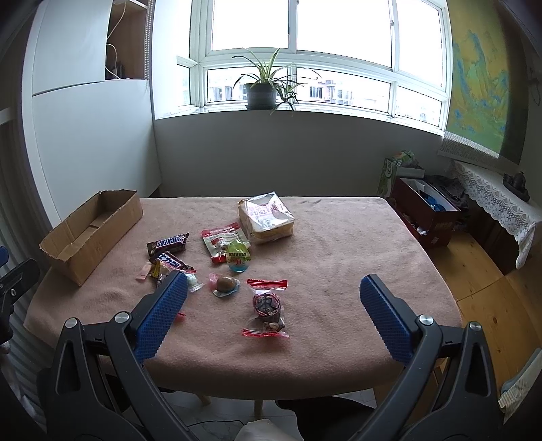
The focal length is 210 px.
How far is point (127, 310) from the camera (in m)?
0.23
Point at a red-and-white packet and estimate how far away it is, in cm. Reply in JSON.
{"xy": [266, 322], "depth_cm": 22.5}
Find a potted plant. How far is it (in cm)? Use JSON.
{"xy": [262, 92], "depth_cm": 77.3}
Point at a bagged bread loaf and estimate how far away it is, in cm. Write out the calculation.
Pixel: (266, 219)
Endpoints: (242, 224), (289, 212)
Apparent span = sqrt((289 - 242)^2 + (224 - 212)^2) = 49 px
True span: about 9.6 cm
Depth = focal length * true span / apparent span = 210 * 9.6 / 49 = 41.1 cm
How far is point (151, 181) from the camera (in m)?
0.84
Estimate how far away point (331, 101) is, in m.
1.47
